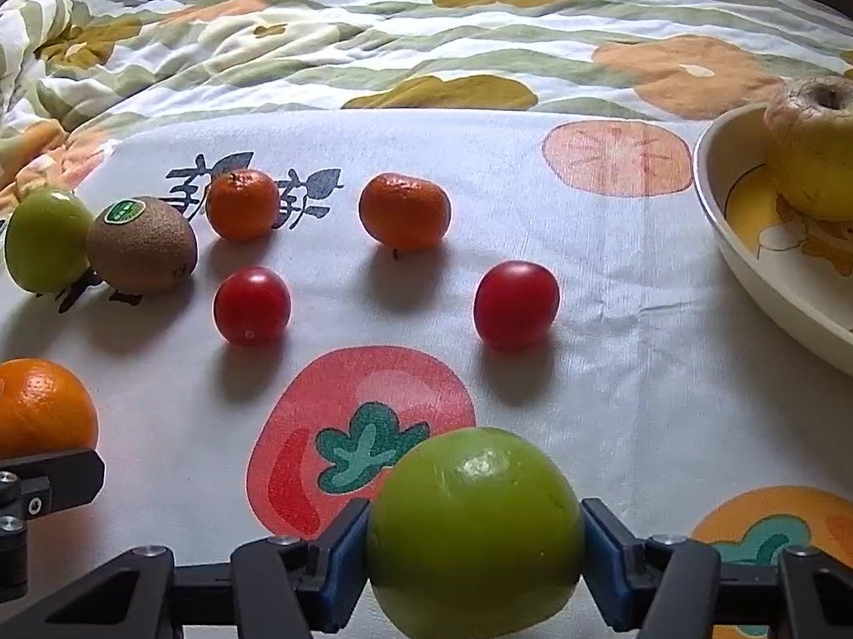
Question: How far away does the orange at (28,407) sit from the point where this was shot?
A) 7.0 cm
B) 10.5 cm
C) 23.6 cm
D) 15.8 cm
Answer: D

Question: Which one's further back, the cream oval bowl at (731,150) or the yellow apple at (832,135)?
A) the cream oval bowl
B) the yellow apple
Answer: A

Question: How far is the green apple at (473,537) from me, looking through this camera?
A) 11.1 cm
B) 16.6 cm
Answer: A

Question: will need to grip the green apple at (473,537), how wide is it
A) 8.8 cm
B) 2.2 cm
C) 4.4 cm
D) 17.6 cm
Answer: C

